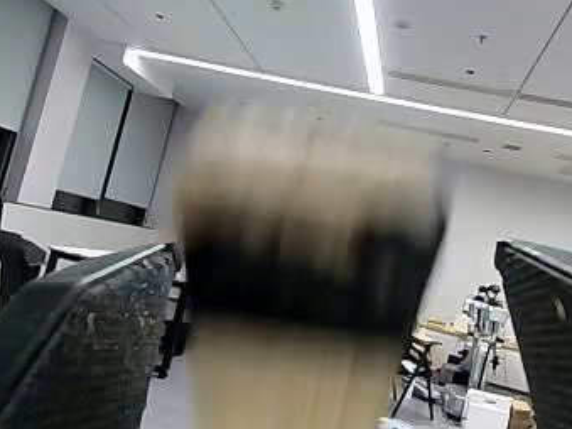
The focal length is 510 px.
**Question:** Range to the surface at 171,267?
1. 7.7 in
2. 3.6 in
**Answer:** 2

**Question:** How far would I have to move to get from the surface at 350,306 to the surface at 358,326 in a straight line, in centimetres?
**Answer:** 0.5 cm

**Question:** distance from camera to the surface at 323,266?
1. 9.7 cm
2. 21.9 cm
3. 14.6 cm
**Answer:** 1

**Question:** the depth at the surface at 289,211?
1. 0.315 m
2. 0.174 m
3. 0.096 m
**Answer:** 3

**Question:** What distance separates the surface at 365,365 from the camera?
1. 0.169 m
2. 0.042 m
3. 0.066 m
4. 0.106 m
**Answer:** 4

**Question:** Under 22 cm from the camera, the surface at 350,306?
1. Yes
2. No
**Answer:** 1

